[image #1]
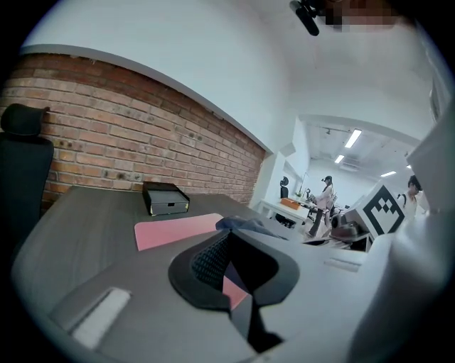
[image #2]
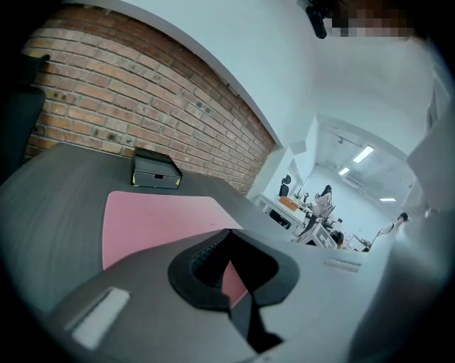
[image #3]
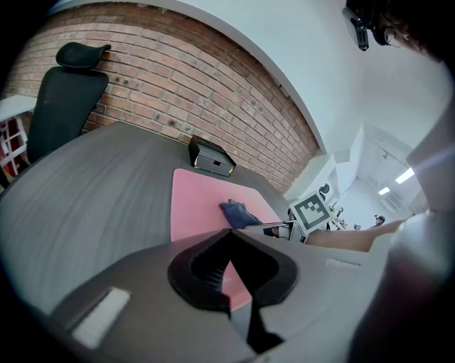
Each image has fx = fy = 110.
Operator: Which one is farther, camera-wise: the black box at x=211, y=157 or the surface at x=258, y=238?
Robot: black box at x=211, y=157
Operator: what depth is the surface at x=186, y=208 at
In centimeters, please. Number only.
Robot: 24.2
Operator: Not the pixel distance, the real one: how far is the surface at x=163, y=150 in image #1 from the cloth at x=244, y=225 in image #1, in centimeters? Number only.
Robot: 67.5
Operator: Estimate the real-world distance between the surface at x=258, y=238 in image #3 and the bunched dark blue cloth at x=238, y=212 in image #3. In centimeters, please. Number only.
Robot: 19.9
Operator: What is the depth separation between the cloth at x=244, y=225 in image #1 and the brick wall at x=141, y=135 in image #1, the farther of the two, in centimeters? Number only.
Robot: 32.5
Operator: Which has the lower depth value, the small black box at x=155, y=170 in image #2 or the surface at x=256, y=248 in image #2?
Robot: surface at x=256, y=248 in image #2
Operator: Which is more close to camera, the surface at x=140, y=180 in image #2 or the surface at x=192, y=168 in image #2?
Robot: surface at x=140, y=180 in image #2
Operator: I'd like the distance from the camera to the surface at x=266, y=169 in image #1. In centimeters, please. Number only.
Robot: 149.4
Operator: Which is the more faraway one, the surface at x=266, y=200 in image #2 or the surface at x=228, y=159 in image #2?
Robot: surface at x=266, y=200 in image #2
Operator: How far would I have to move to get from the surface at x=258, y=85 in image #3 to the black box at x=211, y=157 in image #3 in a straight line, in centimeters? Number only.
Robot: 57.4
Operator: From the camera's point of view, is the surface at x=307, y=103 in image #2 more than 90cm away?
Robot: yes
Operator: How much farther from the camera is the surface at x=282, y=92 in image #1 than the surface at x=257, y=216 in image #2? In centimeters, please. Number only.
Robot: 59.7
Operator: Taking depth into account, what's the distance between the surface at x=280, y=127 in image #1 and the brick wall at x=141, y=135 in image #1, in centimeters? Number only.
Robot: 164.3
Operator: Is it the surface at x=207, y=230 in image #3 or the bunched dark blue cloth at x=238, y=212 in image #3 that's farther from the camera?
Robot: bunched dark blue cloth at x=238, y=212 in image #3
